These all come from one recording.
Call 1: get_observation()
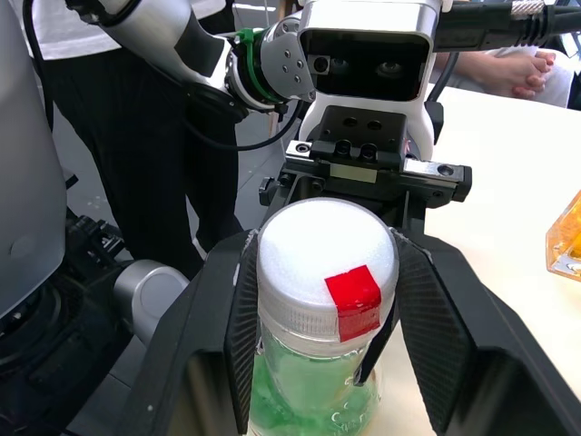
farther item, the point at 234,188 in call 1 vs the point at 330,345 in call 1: The point at 234,188 in call 1
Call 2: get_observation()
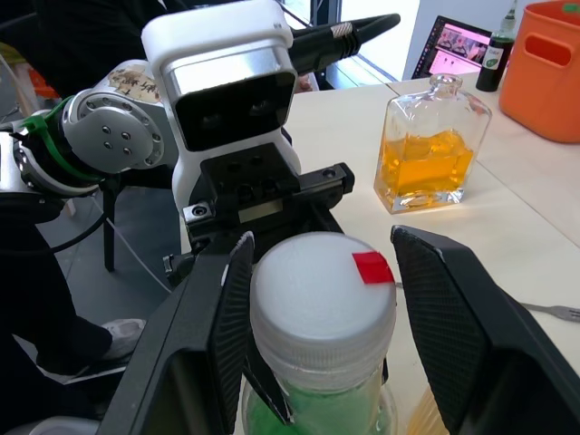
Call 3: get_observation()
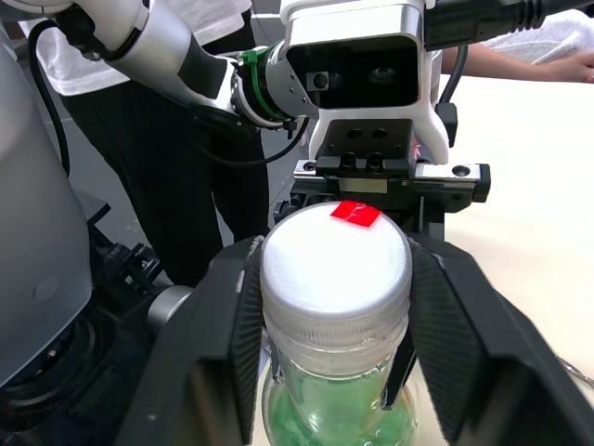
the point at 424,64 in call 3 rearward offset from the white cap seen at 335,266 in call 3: 36 millimetres
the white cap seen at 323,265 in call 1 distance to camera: 87 millimetres
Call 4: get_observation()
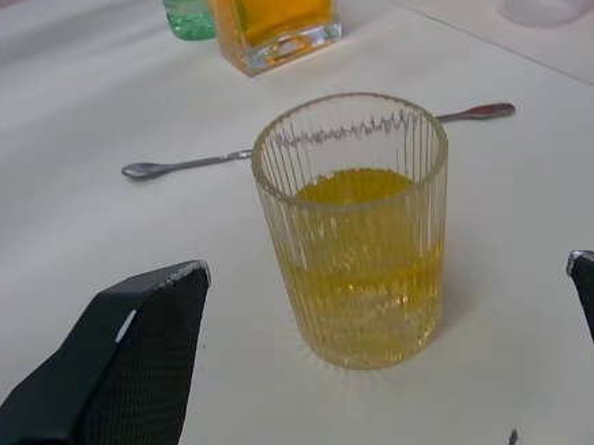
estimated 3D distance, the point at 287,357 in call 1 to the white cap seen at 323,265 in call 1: 34 millimetres
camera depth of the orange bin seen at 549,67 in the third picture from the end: 479 millimetres
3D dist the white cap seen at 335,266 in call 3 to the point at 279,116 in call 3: 247 millimetres
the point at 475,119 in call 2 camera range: 355 millimetres
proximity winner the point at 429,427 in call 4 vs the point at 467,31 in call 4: The point at 429,427 in call 4
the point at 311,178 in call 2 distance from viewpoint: 151 millimetres
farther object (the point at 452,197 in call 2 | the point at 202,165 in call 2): The point at 452,197 in call 2
